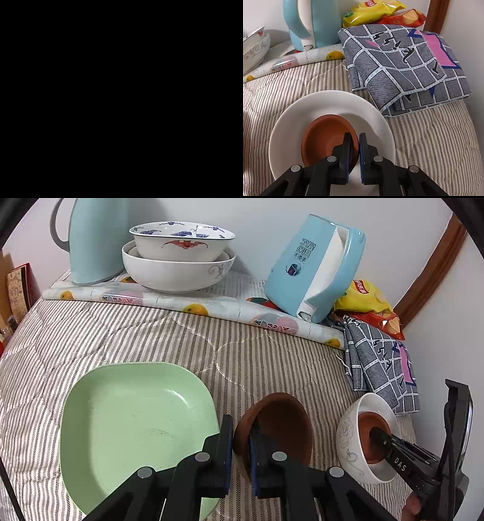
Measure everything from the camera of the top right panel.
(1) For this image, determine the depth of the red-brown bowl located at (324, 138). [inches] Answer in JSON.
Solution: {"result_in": 4.7}
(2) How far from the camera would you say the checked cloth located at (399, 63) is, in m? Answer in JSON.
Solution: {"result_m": 0.182}
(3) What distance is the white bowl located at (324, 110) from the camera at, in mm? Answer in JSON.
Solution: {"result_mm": 125}
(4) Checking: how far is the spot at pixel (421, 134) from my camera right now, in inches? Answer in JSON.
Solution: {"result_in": 6.3}
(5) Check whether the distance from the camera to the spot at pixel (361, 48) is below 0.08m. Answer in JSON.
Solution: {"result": false}
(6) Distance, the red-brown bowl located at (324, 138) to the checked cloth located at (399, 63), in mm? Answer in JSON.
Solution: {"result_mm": 160}
